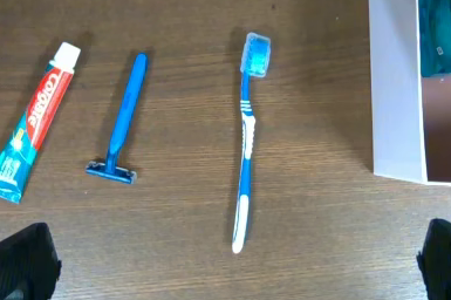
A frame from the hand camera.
teleop check: sideways distance from claw to the toothpaste tube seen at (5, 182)?
[1] right 200 mm [2] left 200 mm
[2] left 200 mm
teleop check: sideways distance from claw to the toothbrush?
right 12 mm
How much reach is still needed along the approach axis to get level with the toothpaste tube?
[1] 187 mm [2] 70 mm [3] 114 mm
[1] 187 mm
What distance along the pointing axis separates the jaws from the toothbrush?
[1] 534 mm [2] 247 mm
[2] 247 mm
